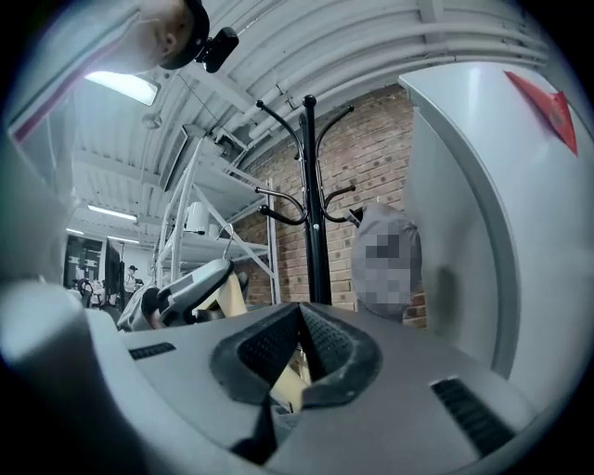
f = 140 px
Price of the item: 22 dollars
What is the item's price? 22 dollars
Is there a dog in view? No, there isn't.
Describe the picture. A fisheye view over a gripper shows a black stand with curved hooks and a grey item hanging from it, in front of a brick wall, with white metal shelving to the left and a white ceiling with lights above.
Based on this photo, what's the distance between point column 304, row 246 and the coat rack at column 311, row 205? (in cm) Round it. 63
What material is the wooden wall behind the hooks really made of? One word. Brick
